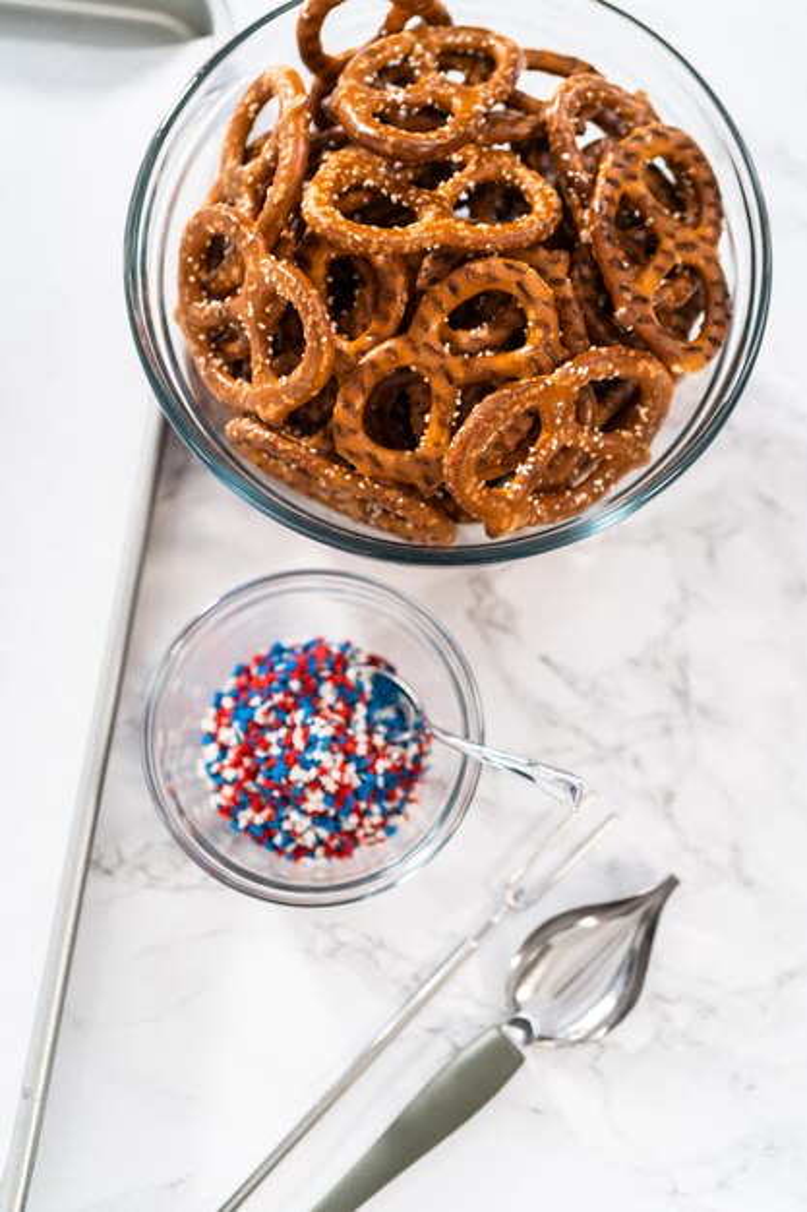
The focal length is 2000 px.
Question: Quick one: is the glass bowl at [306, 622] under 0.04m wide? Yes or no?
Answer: No.

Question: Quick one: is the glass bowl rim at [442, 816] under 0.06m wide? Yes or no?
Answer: No.

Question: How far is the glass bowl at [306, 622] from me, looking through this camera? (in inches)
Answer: 22.0in.

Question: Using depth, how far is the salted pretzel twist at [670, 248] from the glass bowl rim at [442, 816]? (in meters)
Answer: 0.169m.

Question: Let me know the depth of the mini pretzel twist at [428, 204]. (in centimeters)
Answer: 45.8cm.

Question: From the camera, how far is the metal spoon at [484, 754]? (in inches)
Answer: 20.9in.

